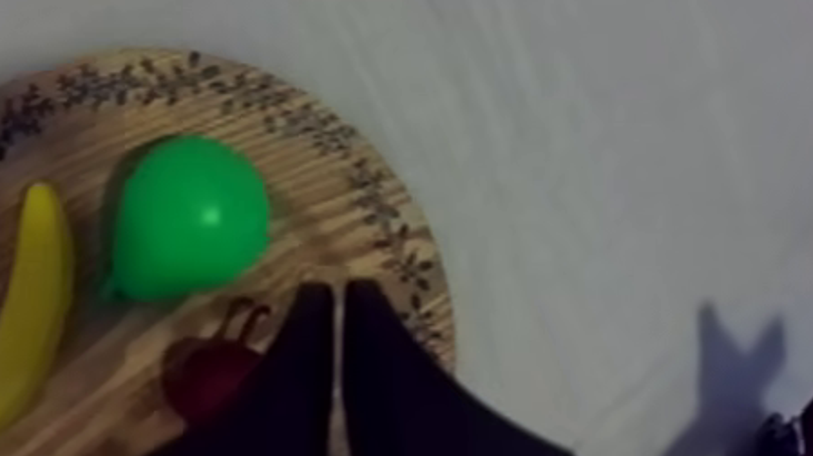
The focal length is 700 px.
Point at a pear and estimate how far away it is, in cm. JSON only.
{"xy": [185, 216], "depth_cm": 30.2}
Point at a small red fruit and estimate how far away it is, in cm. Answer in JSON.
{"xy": [203, 377], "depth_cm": 31.9}
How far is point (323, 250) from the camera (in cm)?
38.1
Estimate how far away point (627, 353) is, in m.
0.435
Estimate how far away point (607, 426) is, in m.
0.425
